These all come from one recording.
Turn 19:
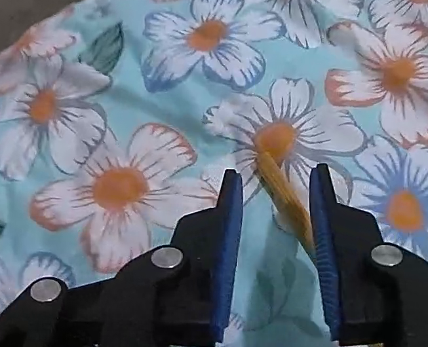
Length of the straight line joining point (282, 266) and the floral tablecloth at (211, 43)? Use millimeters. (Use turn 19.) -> 108
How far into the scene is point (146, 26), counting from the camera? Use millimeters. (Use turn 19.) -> 193
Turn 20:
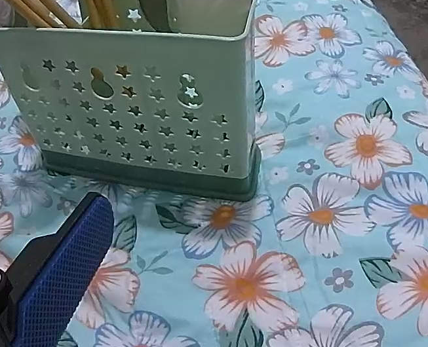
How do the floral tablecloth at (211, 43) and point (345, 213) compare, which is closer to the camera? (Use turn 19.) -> point (345, 213)
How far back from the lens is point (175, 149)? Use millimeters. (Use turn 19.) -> 164
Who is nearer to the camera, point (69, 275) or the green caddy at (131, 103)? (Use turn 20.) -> point (69, 275)
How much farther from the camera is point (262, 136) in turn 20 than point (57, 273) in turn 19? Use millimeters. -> 178
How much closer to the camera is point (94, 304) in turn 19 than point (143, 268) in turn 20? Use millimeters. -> 192
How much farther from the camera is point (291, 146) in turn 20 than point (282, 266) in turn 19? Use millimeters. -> 175
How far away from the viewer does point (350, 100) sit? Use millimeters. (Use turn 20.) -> 328
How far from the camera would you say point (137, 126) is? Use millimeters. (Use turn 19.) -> 170
